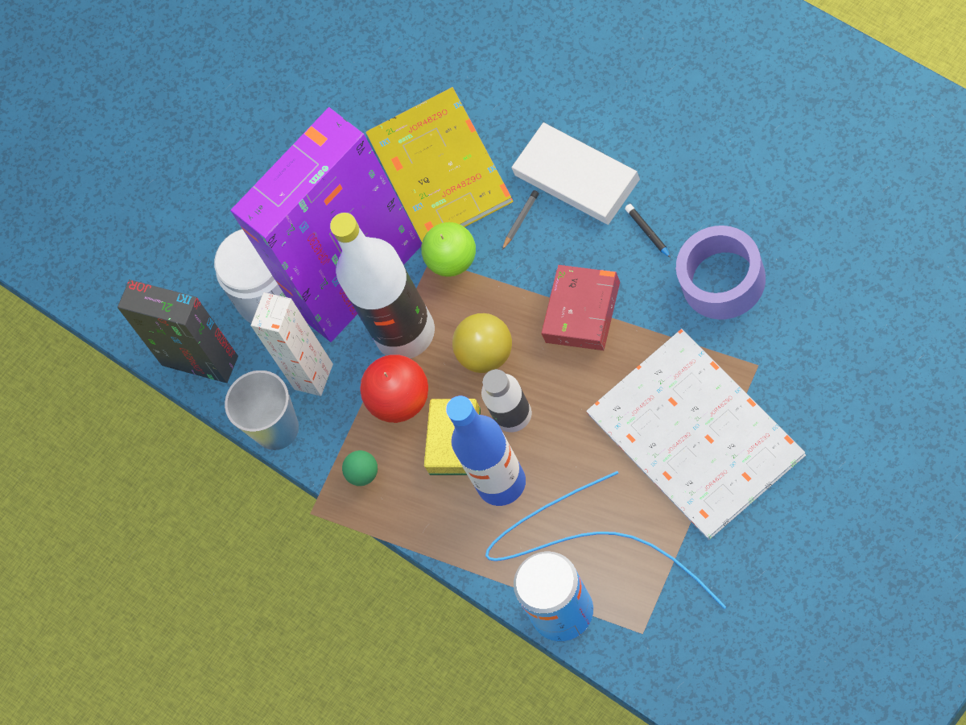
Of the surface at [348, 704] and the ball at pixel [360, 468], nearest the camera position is the ball at pixel [360, 468].
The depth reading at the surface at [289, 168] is 3.6 metres.
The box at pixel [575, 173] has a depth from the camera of 3.8 metres.
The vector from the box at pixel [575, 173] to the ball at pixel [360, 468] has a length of 0.5 metres.
